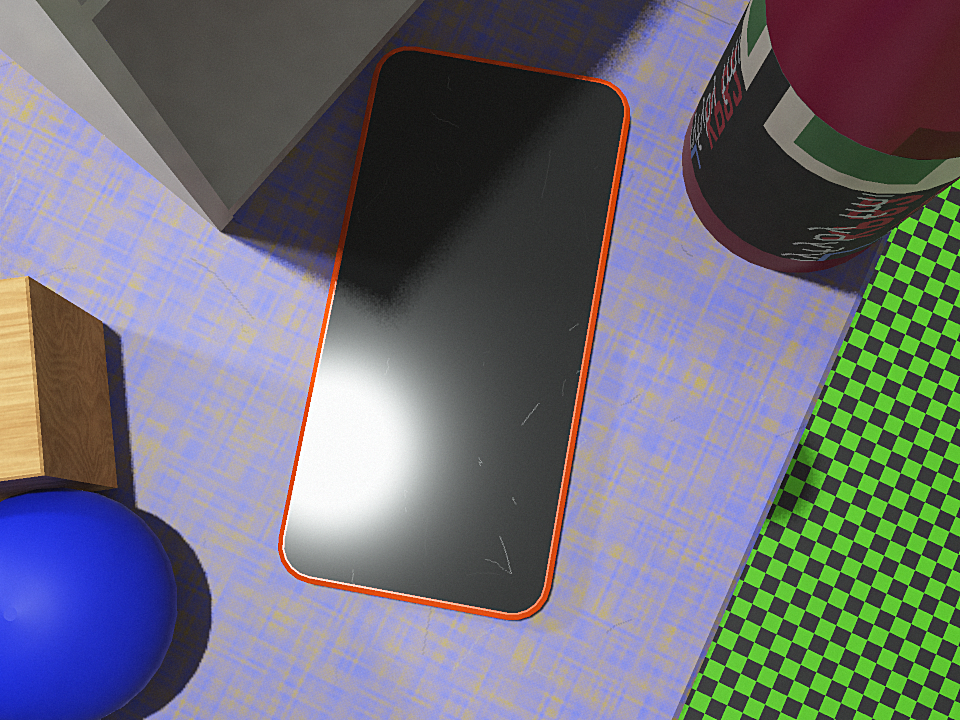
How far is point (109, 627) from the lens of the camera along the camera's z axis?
29.1 cm

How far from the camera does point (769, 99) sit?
27.1cm

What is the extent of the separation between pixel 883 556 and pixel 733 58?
92.5 cm

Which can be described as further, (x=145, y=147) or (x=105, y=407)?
(x=105, y=407)

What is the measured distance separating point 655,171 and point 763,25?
104 mm

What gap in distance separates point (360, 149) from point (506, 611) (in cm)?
13.8

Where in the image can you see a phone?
(457,334)

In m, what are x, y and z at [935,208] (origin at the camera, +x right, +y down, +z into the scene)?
(0.436, -0.145, 1.177)

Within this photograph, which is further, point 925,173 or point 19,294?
point 19,294

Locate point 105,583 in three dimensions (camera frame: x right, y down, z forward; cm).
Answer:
(-8.9, 5.3, 29.2)

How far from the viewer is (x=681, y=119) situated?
366 mm

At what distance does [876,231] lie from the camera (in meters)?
0.317

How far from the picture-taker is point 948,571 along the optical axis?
1125mm

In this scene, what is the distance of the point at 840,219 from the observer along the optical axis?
302mm

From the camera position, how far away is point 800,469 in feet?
3.735

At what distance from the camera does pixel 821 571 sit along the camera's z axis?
3.689 ft

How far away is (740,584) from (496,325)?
83.7 cm
